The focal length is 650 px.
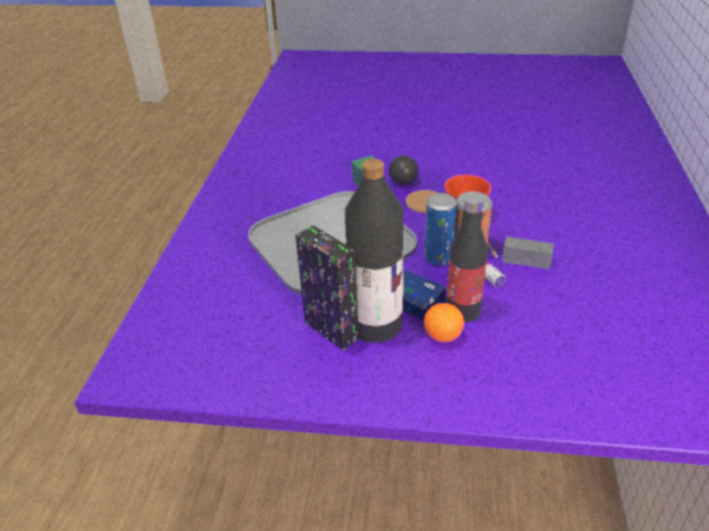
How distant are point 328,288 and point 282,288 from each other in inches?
8.28

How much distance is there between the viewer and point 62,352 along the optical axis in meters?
2.342

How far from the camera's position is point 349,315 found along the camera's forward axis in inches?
40.11

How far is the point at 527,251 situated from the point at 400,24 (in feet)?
3.725

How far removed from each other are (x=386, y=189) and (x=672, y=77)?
3.380 feet

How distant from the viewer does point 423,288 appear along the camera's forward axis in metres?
1.122

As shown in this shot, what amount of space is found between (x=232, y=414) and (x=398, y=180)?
2.185 ft

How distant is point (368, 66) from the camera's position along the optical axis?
199.3cm

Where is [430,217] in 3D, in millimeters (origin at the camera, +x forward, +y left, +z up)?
(1150, -136, 86)

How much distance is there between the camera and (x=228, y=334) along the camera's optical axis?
1090mm

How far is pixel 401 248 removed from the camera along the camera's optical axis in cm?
97.5

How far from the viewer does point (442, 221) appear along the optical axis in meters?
1.144

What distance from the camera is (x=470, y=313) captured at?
1082mm

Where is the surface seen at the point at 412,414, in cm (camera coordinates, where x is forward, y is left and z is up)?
(94.9, -8.4, -21.7)

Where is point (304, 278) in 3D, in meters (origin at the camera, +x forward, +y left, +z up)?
(1.029, 0.079, -0.020)

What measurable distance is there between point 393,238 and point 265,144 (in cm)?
77.4

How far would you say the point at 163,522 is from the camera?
181.5 centimetres

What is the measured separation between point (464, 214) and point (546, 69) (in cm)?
116.0
